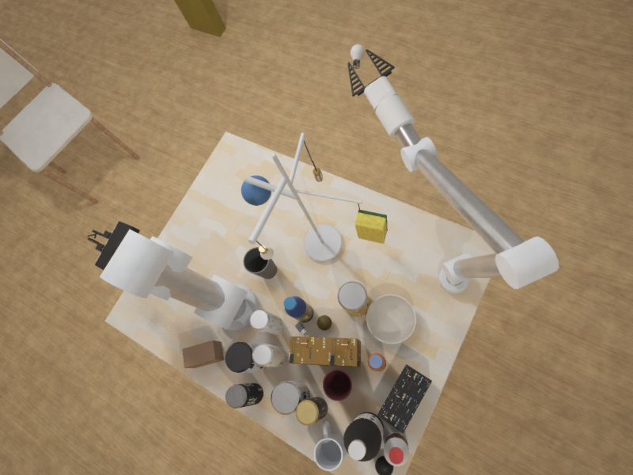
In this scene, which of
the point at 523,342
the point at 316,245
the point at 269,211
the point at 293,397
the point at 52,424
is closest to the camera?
the point at 269,211

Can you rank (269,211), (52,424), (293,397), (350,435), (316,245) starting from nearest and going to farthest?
(269,211) < (350,435) < (293,397) < (316,245) < (52,424)

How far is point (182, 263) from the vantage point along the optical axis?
0.86m

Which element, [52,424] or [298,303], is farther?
[52,424]

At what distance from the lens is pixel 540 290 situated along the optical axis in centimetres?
186.2

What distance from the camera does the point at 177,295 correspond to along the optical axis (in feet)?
2.87

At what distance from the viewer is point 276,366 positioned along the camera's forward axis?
1040 millimetres

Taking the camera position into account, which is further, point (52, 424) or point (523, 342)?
point (52, 424)

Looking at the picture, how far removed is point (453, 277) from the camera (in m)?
0.91

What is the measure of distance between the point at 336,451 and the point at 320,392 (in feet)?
0.46

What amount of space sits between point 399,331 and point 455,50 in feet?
6.62

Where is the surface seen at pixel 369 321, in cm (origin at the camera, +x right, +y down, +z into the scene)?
(13.6, 21.8, 102.8)

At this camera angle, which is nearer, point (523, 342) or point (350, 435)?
point (350, 435)

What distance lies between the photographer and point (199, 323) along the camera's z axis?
114.8cm

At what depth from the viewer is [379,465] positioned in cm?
91.2

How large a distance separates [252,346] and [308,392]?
0.612 ft

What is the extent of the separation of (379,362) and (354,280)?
256mm

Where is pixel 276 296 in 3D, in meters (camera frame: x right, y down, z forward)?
(-0.114, 0.168, 1.130)

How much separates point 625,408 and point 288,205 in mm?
1656

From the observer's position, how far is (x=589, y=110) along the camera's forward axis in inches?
82.68

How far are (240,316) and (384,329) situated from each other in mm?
390

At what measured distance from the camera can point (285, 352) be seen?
1.06m

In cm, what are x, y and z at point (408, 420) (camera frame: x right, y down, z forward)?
(21.0, 41.6, 90.1)
